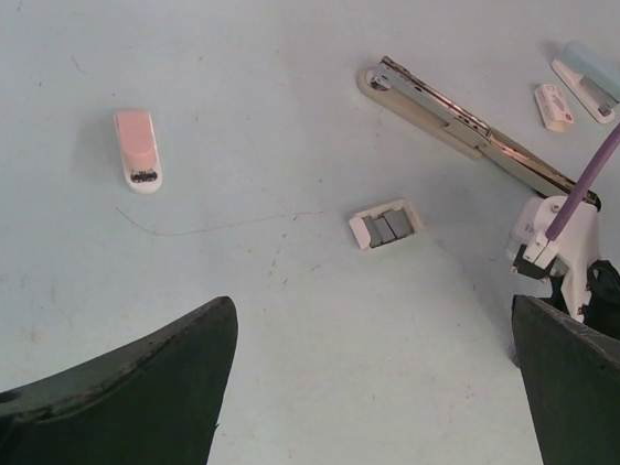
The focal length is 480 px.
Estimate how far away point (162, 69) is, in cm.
42.6
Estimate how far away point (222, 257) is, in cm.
38.0
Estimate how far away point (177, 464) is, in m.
0.104
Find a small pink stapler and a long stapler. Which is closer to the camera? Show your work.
Small pink stapler: pixel (134, 119), depth ≈ 36.2 cm
Long stapler: pixel (387, 82), depth ≈ 48.0 cm
Depths: 36.2 < 48.0
Closer to the camera: small pink stapler
